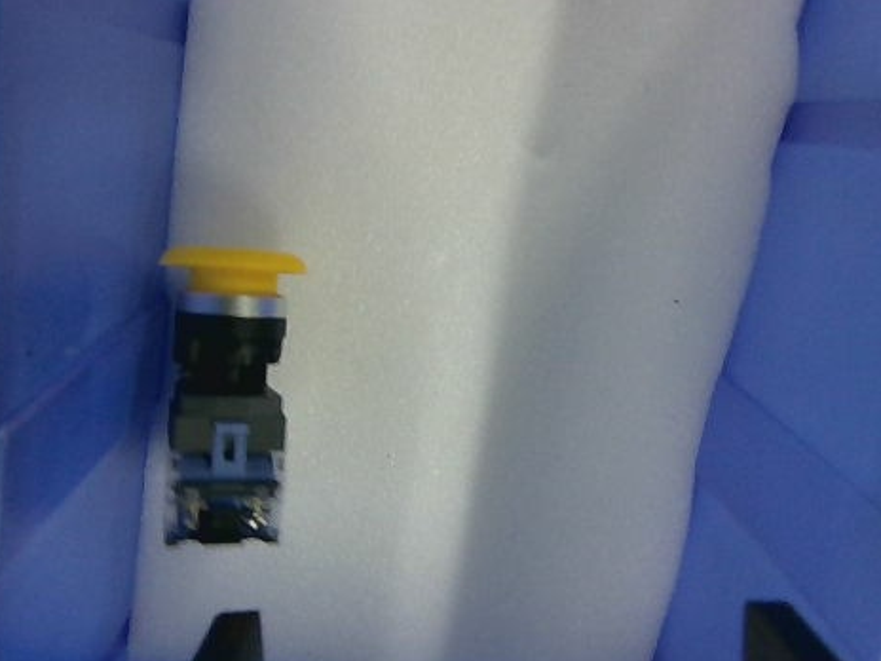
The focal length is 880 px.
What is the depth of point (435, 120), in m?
0.249
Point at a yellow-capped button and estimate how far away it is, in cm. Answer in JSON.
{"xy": [228, 272], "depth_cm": 22.9}
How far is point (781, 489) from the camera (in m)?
0.231
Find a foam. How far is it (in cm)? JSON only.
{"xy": [490, 86], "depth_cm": 24.7}
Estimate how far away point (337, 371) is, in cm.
26.5
